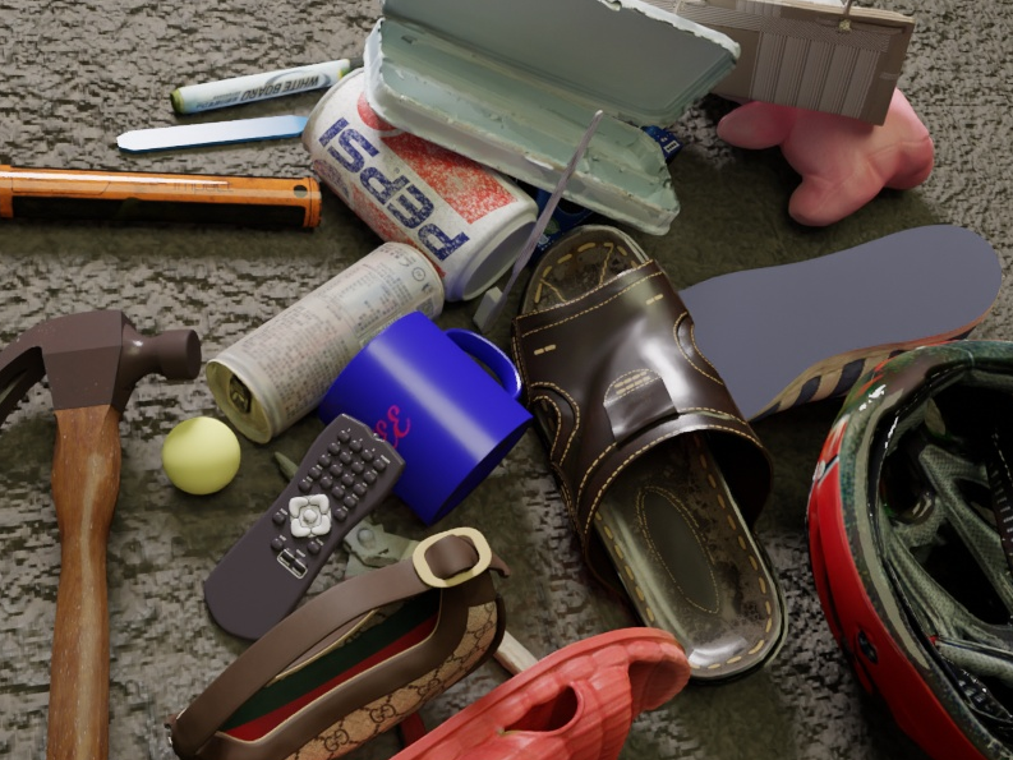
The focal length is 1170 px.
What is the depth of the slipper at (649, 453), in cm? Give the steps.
Edges: (570, 232), (739, 677)
Physical size across the view ≈ 25.8 cm
Size in the image = √((739 − 570)² + (677 − 232)²) = 476 px
Distance from the camera = focal length × physical size ÷ size in the image = 1170 × 25.8 ÷ 476 = 63.4 cm
